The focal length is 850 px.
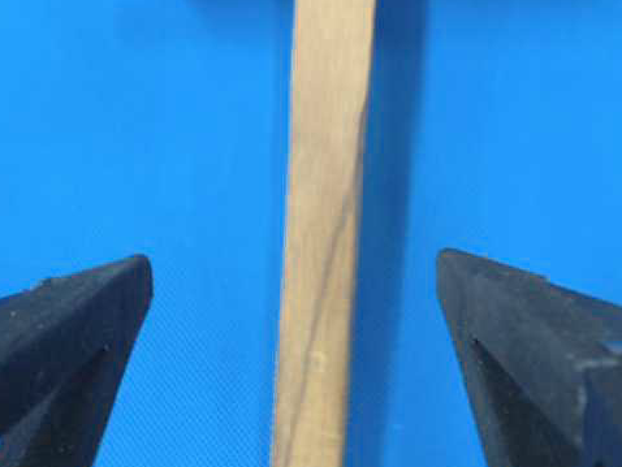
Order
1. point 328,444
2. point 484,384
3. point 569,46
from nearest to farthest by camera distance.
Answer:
point 484,384, point 328,444, point 569,46

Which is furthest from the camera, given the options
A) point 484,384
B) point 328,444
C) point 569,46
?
point 569,46

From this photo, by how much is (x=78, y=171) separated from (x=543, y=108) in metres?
0.140

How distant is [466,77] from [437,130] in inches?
0.76

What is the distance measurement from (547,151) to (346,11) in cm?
7.1

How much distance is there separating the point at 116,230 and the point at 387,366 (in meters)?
0.088

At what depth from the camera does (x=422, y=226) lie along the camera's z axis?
24.4cm

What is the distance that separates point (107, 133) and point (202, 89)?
32 millimetres

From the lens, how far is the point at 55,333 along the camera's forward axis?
105mm

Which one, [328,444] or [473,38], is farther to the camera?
[473,38]

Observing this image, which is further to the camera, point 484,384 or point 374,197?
point 374,197

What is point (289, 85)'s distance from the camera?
25.8 cm

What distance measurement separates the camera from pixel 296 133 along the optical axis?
0.234 metres

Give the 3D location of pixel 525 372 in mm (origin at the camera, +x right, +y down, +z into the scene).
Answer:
(27, 18, 107)

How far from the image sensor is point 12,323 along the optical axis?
101 mm

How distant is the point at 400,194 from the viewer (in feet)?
0.810

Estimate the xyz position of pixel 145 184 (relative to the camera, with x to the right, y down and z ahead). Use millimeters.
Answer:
(-50, -15, 252)

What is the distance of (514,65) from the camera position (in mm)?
256

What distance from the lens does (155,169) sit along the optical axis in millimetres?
254

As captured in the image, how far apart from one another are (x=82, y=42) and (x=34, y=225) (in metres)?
0.061

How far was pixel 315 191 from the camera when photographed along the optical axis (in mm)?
230

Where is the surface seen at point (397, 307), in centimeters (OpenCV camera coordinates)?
(2.4, 2.1, 23.9)

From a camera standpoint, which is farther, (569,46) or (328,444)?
(569,46)
